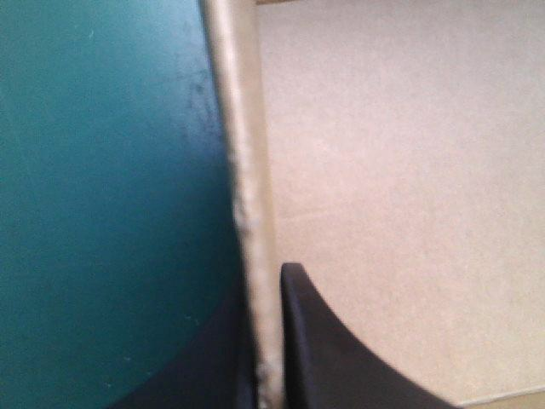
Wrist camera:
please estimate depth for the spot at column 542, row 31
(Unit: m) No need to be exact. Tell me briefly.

0.17 metres, roughly.

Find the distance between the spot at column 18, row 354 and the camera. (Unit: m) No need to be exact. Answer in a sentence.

I'd estimate 0.17 metres.

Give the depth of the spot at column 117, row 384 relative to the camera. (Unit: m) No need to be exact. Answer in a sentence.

The spot at column 117, row 384 sits about 0.18 metres away.

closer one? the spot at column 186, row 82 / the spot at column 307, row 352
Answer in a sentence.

That's the spot at column 307, row 352.

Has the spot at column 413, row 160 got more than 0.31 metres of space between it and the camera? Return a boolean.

False

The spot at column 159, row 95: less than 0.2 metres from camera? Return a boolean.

True

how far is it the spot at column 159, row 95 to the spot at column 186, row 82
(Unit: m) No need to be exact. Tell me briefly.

Close to 0.01 metres.

